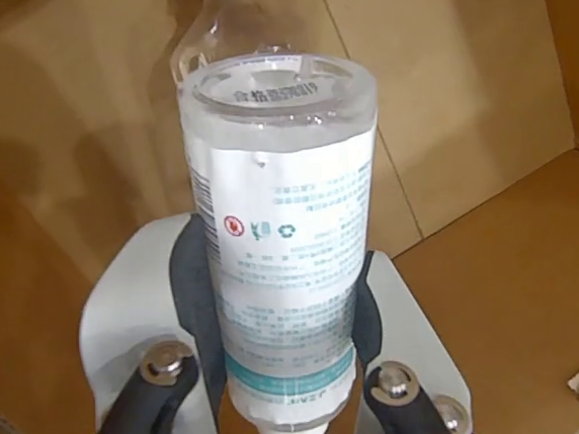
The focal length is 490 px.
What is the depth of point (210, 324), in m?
0.120
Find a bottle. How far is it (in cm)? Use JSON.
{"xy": [280, 127], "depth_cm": 8.7}
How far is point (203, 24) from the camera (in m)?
0.214
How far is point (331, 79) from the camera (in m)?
0.100
